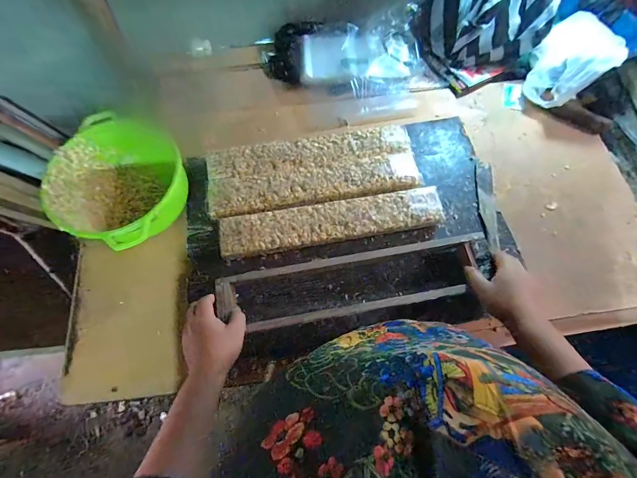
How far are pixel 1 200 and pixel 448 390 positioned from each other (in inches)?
55.31

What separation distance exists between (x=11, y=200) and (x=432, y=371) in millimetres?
1352

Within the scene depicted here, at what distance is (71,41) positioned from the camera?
2.879 ft

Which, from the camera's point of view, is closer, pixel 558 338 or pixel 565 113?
pixel 558 338

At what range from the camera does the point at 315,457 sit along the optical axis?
0.564ft

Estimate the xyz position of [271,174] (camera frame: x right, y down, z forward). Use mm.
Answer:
(-83, -113, 514)

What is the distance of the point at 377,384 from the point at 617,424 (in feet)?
0.958

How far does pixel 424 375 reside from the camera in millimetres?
199

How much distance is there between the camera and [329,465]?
16.7 centimetres

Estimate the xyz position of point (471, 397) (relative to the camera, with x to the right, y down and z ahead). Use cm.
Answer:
(9.6, 9.9, 18.2)

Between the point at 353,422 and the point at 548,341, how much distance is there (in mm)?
314

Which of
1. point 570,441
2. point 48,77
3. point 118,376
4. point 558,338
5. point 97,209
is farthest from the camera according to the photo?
point 48,77

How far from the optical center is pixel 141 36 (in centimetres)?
62.1

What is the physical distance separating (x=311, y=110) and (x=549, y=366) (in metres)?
0.597

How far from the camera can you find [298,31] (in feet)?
2.159

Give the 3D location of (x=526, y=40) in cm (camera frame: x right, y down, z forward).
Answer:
(42.5, -40.5, 59.2)

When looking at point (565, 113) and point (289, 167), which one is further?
point (565, 113)

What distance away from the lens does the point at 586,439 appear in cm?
16.5

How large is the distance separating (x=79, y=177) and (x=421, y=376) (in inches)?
24.36

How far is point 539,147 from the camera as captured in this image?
0.601 meters

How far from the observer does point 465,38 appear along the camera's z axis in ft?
1.992

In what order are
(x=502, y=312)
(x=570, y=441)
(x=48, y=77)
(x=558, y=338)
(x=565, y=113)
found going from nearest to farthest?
1. (x=570, y=441)
2. (x=558, y=338)
3. (x=502, y=312)
4. (x=565, y=113)
5. (x=48, y=77)

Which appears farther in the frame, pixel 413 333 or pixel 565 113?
pixel 565 113
